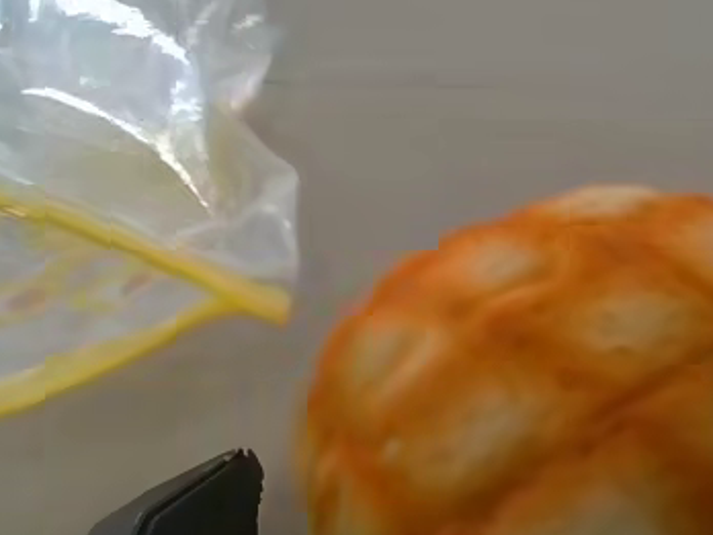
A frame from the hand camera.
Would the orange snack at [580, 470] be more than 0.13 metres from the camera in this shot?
no

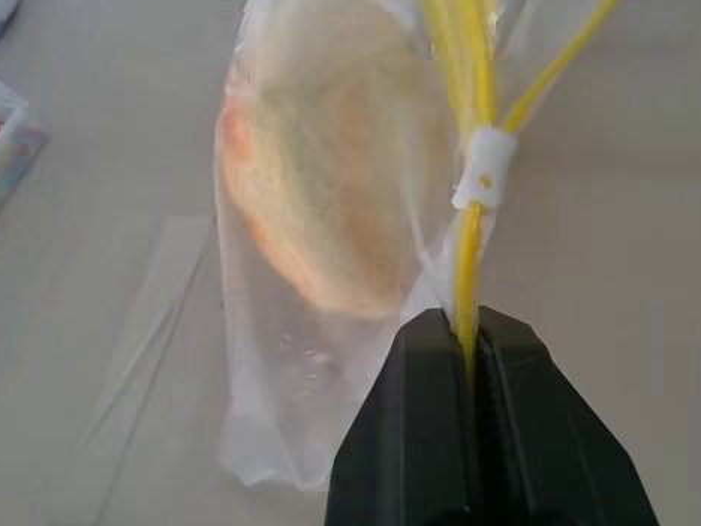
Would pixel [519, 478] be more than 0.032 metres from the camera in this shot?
yes

